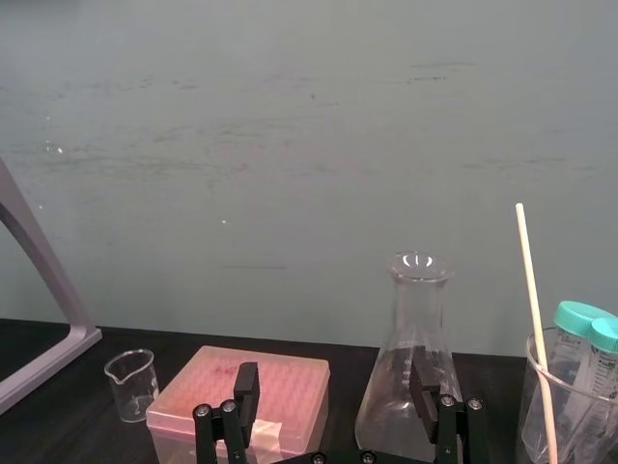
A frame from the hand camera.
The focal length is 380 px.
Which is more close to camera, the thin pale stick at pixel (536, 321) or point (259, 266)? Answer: The thin pale stick at pixel (536, 321) is closer.
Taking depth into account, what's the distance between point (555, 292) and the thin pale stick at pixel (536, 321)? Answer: About 17.3 inches.
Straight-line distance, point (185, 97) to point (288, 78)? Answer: It's about 7.0 inches.
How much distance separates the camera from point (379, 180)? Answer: It's about 24.0 inches away.
